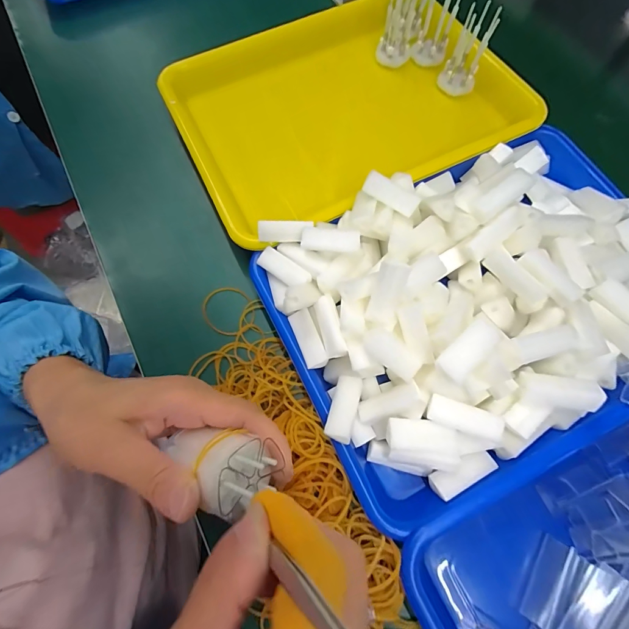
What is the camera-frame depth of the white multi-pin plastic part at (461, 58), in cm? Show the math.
Edge pixels: (490, 1), (444, 93)
Physical span parallel to the image plane ≈ 10.5 cm
Apparent span = √((490 − 444)² + (93 − 1)²) = 103 px
Focal length ≈ 350 px
Distance = focal length × physical span / apparent span = 350 × 10.5 / 103 = 35.7 cm
